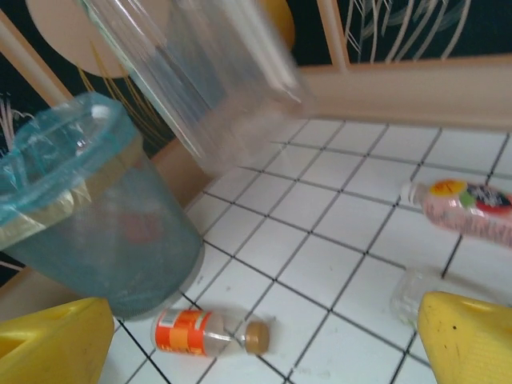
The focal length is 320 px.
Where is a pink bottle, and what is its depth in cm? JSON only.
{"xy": [474, 210], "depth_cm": 37.4}
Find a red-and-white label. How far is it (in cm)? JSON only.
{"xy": [178, 331], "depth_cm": 41.4}
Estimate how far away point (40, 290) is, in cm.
61.2
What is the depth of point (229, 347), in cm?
41.3
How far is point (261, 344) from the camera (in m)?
0.39
